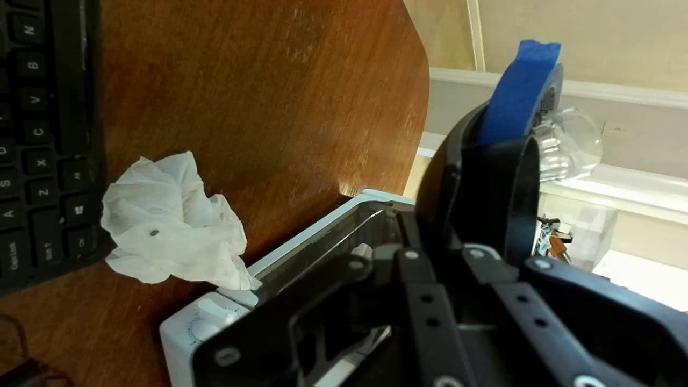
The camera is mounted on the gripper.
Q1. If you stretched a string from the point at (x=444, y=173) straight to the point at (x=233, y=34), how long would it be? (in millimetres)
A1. 288

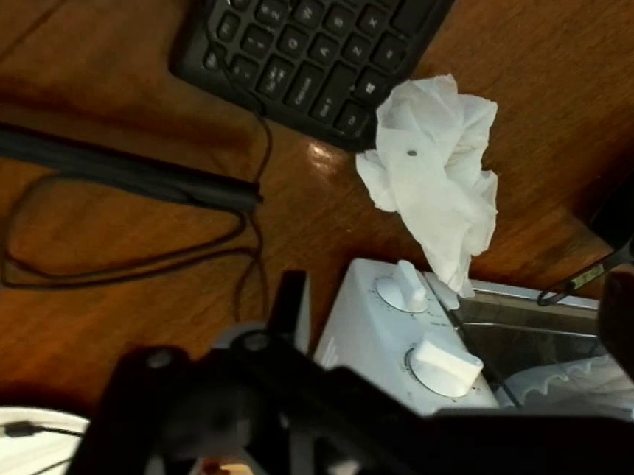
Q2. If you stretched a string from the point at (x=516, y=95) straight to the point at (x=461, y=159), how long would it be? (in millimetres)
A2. 63

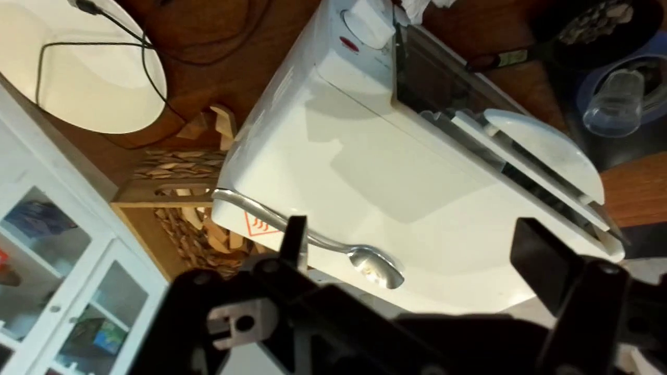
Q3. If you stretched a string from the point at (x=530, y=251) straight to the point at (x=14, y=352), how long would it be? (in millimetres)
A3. 1845

